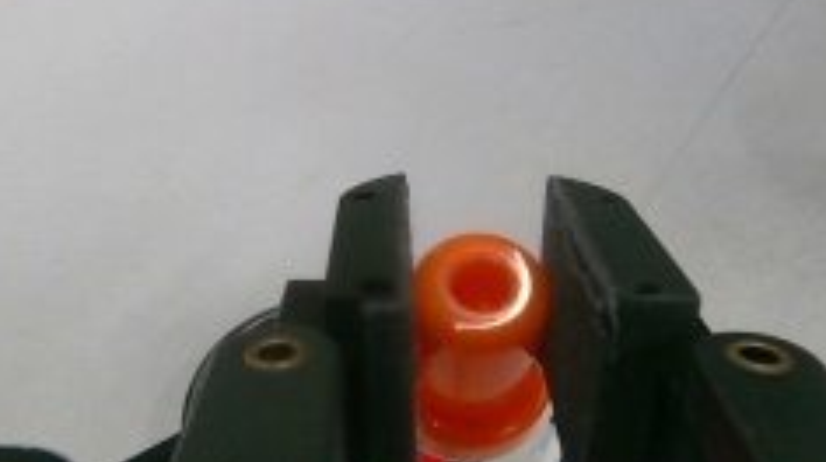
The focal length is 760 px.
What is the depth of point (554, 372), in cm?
10.0
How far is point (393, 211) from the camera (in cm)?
9.8
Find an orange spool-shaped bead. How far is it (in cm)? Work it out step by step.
Pixel: (477, 278)
Endpoints: (481, 236), (481, 460)
Span in the image = 460 - 236 = 224 px
Physical span ≈ 3.2 cm
Depth = focal length × physical span / span in the image = 760 × 3.2 / 224 = 10.9 cm
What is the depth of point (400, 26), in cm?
29.0
